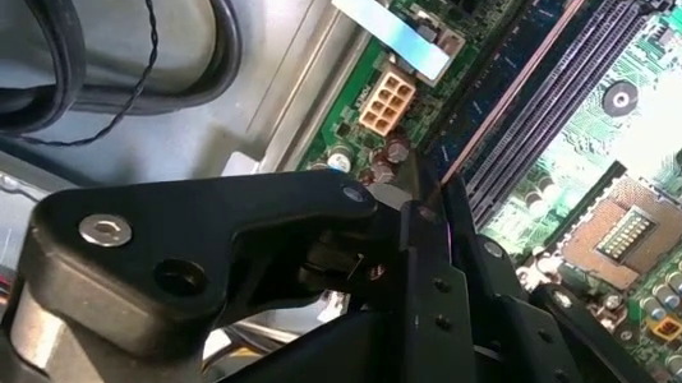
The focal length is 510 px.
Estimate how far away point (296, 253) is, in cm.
10.2
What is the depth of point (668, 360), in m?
0.223
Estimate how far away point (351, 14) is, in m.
0.139
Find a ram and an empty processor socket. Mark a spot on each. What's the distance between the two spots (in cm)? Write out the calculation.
Ram: pixel (544, 42), depth ~ 13.0 cm
Empty processor socket: pixel (626, 229), depth ~ 18.9 cm
Difference in the image plane ~ 7.0 cm
Depth difference = 18.9 - 13.0 = 5.9 cm
Total distance = sqrt(difference in the image plane**2 + depth difference**2) = sqrt(7.0**2 + 5.9**2) = 9.2 cm
